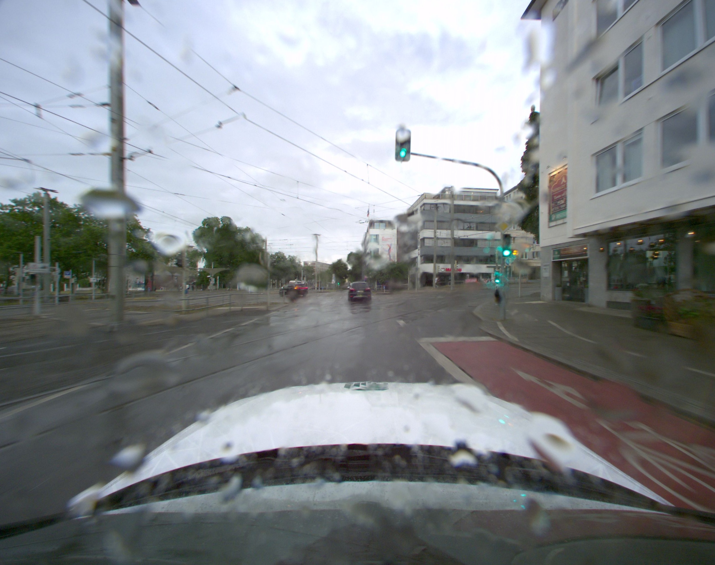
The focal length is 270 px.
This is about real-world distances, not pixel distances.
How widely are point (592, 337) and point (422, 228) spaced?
147 ft

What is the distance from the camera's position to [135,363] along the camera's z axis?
5279mm

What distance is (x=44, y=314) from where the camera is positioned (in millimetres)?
13910

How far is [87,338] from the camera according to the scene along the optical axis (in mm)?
7761

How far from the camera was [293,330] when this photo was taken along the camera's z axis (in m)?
8.57

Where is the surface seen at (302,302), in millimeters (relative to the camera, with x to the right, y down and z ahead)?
(-4435, 1594, 19779)

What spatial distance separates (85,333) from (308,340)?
740 cm

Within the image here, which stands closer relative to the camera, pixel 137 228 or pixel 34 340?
pixel 34 340

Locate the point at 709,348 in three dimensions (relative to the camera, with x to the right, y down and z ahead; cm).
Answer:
(733, 140, 565)

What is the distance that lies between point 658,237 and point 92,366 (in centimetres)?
1939

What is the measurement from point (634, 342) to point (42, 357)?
13.2m

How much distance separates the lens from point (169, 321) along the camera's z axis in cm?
1019

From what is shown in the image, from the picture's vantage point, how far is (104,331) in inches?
351

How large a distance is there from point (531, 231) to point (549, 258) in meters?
9.06

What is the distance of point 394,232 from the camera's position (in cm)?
6122

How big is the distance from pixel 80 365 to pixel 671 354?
11.5 metres

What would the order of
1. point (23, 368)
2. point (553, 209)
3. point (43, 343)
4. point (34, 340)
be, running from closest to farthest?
point (23, 368)
point (43, 343)
point (34, 340)
point (553, 209)

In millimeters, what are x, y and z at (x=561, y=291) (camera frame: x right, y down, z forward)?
(10719, 572, 14432)

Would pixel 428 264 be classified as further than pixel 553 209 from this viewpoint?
Yes

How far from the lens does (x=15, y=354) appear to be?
609cm

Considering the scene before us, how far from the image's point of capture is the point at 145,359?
5.47 metres

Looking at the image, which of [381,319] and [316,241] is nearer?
[381,319]

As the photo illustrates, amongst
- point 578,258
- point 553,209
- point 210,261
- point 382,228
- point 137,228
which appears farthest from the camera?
point 210,261
